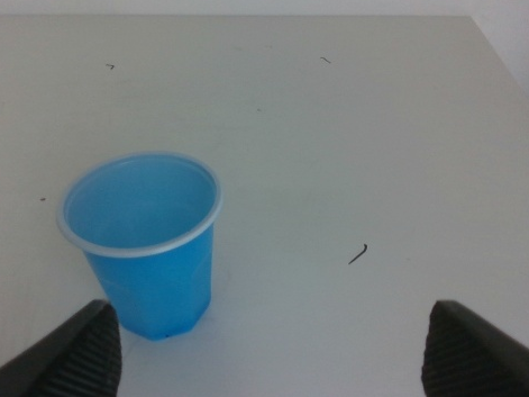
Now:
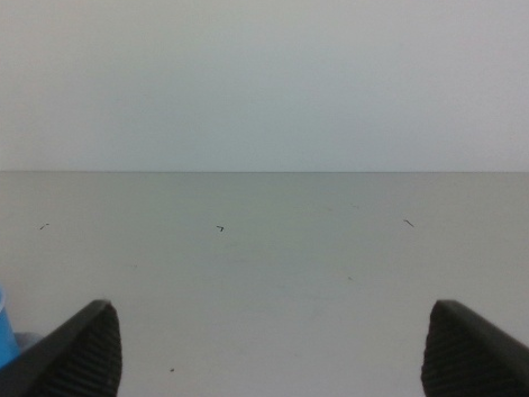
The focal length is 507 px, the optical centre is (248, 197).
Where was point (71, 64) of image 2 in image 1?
out of view
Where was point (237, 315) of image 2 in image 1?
[129, 145]
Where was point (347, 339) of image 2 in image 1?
[254, 161]
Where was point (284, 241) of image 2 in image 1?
[187, 77]
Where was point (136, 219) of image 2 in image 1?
[9, 58]
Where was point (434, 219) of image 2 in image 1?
[351, 55]
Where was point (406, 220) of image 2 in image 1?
[321, 57]
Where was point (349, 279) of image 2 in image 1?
[259, 109]
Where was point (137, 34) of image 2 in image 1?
out of view
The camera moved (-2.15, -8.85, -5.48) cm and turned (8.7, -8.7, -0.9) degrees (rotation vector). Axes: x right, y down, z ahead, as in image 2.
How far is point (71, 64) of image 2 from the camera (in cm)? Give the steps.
In image 1: out of view, so can't triangulate
Depth ≈ 63.0 cm
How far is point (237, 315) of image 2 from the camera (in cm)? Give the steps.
In image 1: (129, 145)
Lens distortion: small
With the camera's turn undone = (129, 145) rotated by (-8.7, 8.7, 0.9) degrees = (209, 221)
Parallax in y = 221 − 315 = -94 px
Pixels from centre = 221 − 197 = 24 px
Depth = (focal length × move down − pixels from centre × move ahead) / parallax = (507 × (-8.85) − 24 × (-5.48)) / (-94) = (-4486.95 − (-131.52)) / (-94) = -4355.43 / (-94) = 46.3 cm
